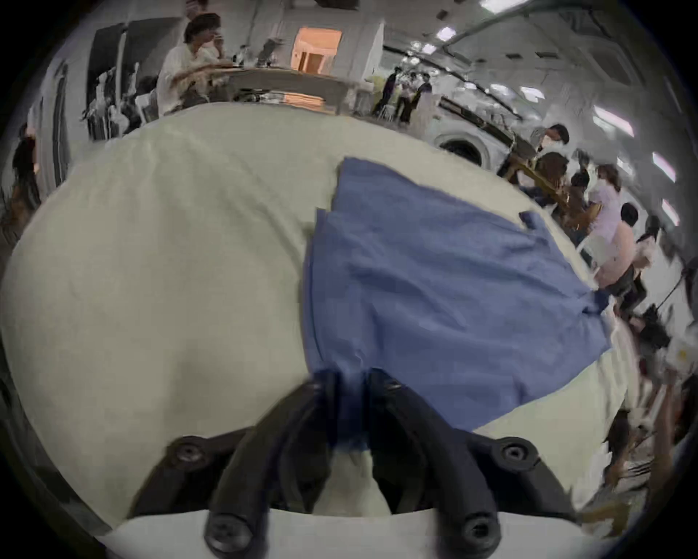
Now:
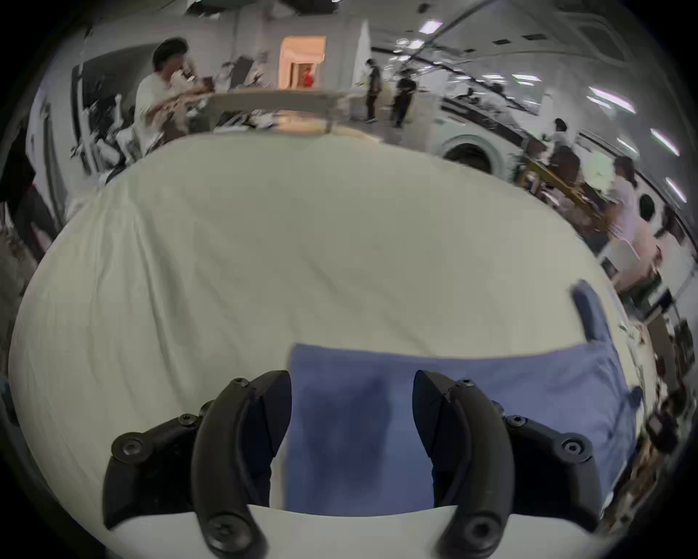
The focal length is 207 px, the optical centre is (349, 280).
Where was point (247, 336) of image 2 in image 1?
[287, 171]
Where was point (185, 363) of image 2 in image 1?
[247, 179]
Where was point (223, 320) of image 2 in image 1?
[272, 167]
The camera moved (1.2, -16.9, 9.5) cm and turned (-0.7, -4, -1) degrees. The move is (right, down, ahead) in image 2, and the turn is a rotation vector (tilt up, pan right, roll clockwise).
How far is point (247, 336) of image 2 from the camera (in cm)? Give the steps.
Same point in image 1: (287, 171)
Lens distortion: too large to triangulate
Estimated depth ≈ 12.3 cm
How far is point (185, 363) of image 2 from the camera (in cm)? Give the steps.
Same point in image 1: (247, 179)
Lens distortion: too large to triangulate
Estimated depth ≈ 10.2 cm
